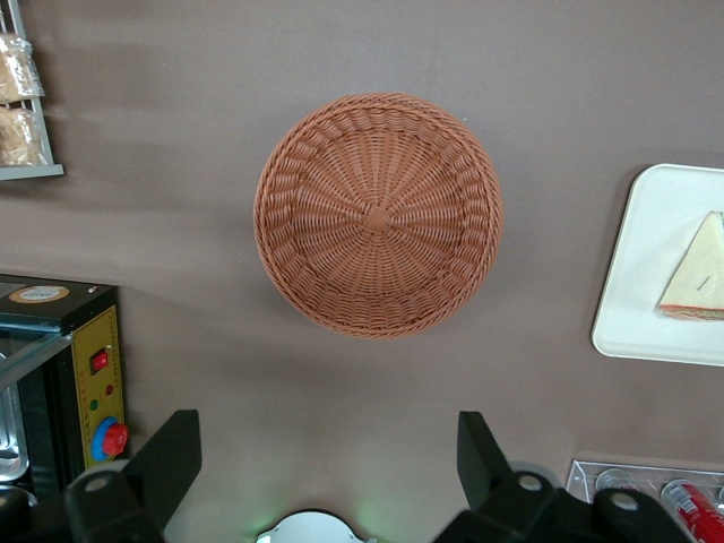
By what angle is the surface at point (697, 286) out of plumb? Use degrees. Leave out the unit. 89
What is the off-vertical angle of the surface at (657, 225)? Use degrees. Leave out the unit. 90
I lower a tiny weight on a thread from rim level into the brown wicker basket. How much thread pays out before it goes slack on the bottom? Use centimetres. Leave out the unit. 4.5
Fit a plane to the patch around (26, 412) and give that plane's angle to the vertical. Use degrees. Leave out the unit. 88
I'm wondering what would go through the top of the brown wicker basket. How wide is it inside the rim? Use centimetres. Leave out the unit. 27.2
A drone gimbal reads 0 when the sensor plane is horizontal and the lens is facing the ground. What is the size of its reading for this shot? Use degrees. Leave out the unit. 17
